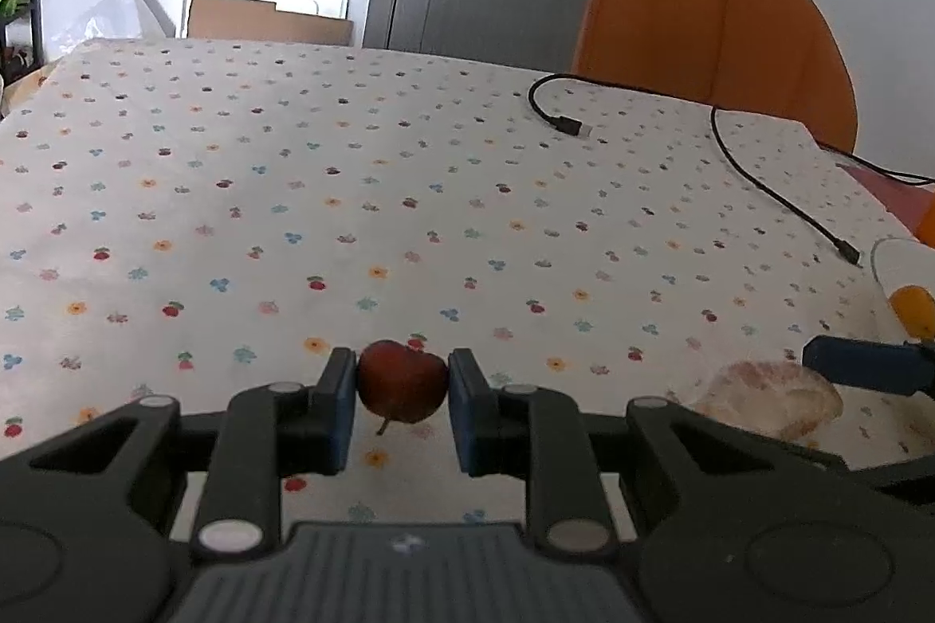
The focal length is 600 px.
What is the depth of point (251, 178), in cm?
28.0
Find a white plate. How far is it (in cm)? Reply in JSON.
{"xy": [900, 263], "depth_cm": 27.2}
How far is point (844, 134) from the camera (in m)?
0.662
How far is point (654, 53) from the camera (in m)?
0.652
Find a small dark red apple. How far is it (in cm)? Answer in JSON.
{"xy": [400, 382], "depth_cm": 13.9}
